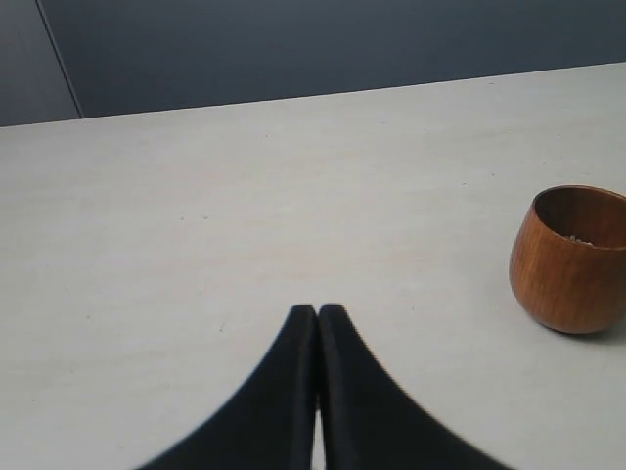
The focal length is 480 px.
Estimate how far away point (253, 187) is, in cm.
48.4
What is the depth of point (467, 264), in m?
0.374
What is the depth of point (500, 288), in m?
0.353
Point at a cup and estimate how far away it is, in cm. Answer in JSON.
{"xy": [570, 264], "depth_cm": 27.5}
